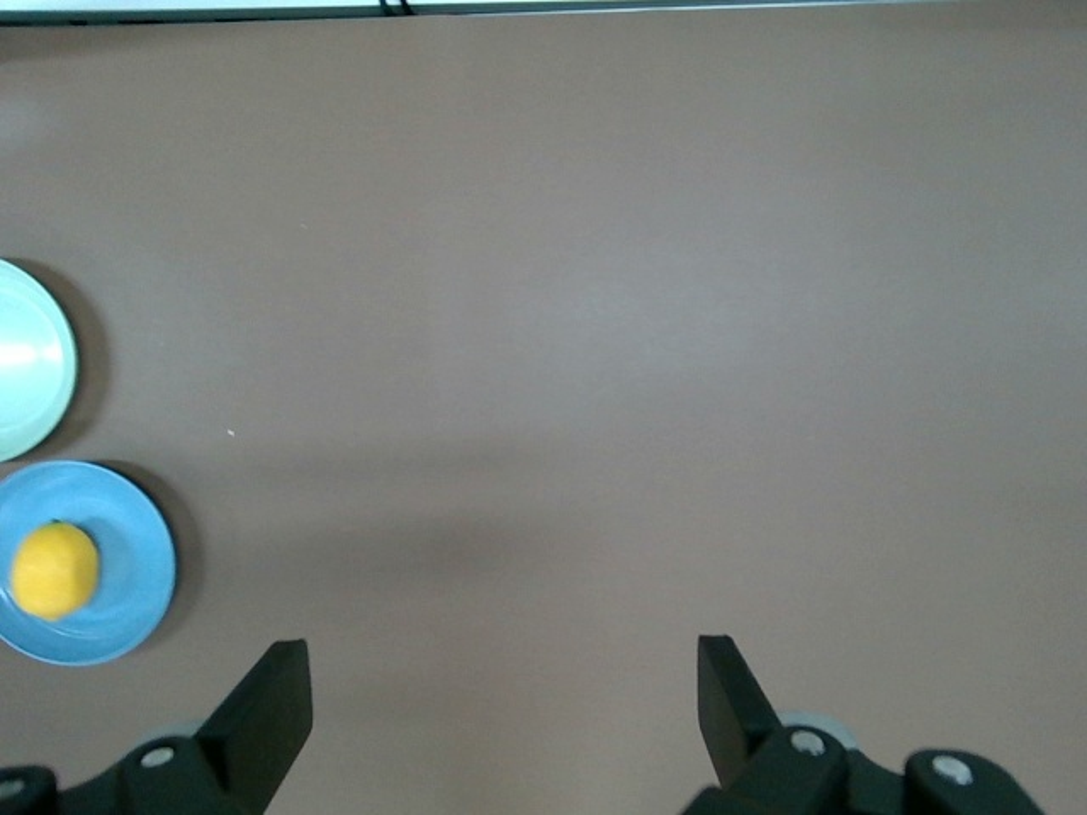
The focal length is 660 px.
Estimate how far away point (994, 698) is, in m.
0.64
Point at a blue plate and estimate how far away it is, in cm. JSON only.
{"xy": [131, 595], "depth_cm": 63.8}
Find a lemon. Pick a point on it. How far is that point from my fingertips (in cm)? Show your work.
Where the fingertips would meet: pixel (504, 649), depth ~ 16.4 cm
Lemon: pixel (53, 567), depth ~ 58.4 cm
Forward = object depth - fingertip depth = 58.4 - 16.4 = 42.0 cm
Right of the fingertips ~ -43.3 cm
Down from the fingertips ~ 8.2 cm
Distance = sqrt(forward**2 + right**2 + down**2) = sqrt(42.0**2 + (-43.3)**2 + 8.2**2) = 60.9 cm
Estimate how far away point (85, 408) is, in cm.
63.5
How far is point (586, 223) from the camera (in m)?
0.62
